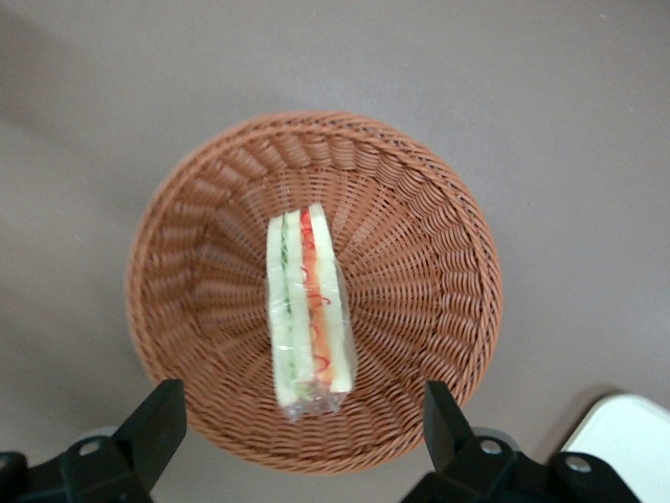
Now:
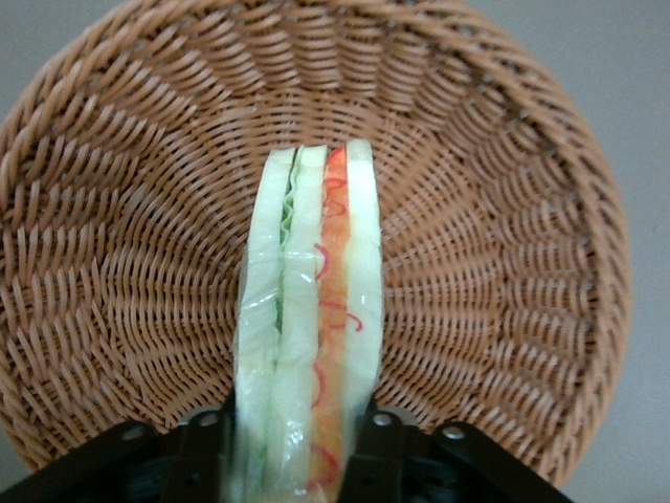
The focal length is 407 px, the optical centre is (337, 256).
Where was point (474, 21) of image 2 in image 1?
[373, 125]
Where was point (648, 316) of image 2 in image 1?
[539, 261]
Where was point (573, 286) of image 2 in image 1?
[466, 253]
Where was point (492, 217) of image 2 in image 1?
[419, 219]
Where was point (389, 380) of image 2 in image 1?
[378, 332]
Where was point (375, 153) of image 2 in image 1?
[339, 197]
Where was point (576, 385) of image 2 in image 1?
[480, 310]
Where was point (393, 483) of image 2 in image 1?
on the gripper
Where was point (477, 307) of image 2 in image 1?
[422, 276]
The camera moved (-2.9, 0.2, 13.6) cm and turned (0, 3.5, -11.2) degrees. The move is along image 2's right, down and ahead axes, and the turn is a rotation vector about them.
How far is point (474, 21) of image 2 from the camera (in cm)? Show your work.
Same point in image 1: (373, 125)
Lens distortion: small
Without the rotation = (373, 125) rotated by (0, -3.5, 11.2) degrees = (373, 133)
Shift in y = 133 - 21 = 112 px
Pixels from centre = 133 - 256 = -123 px
Depth = (focal length * move down - pixels from centre * move ahead) / shift = (407 * 0.2 - (-123) * 13.6) / 112 = (81.4 - (-1672.8)) / 112 = 1754.2 / 112 = 15.7 cm
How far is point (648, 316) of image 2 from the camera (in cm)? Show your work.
Same point in image 1: (539, 261)
Lens distortion: small
Without the rotation = (539, 261) rotated by (0, -3.5, 11.2) degrees = (504, 297)
Shift in x = 504 - 648 = -144 px
Pixels from centre = 504 - 337 = 167 px
Depth = (focal length * move right - pixels from centre * move ahead) / shift = (407 * (-2.9) - 167 * 13.6) / (-144) = (-1180.3 - 2271.2) / (-144) = -3451.5 / (-144) = 24.0 cm
